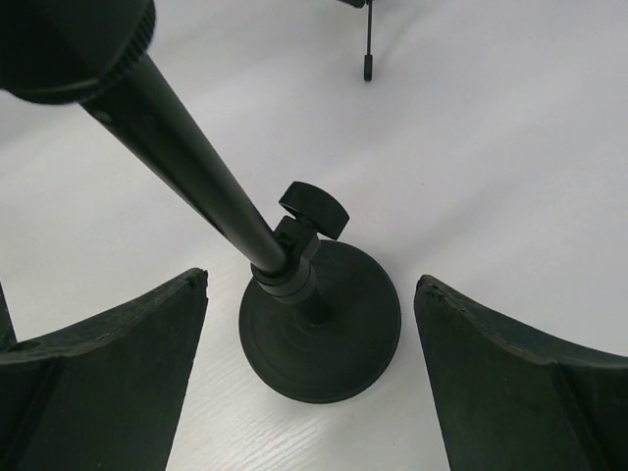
Question: What is the length of the small black knob at pixel (315, 208) at its widest or tallest, whichever is longer? Round it. Reply in plain English.
Answer: In the real world, the longest dimension of the small black knob at pixel (315, 208) is about 1 inch.

Question: Which of the pole at pixel (173, 154) and the small black knob at pixel (315, 208) is the camera farther from? Reply in plain English.
Answer: In terms of distance to the camera, between the pole at pixel (173, 154) and the small black knob at pixel (315, 208) the larger belongs to the small black knob.

Question: How far is the pole at pixel (173, 154) away from the small black knob at pixel (315, 208)? Round it. Reply in plain English.
Answer: From the pole at pixel (173, 154) to the small black knob at pixel (315, 208) it is 3 inches.

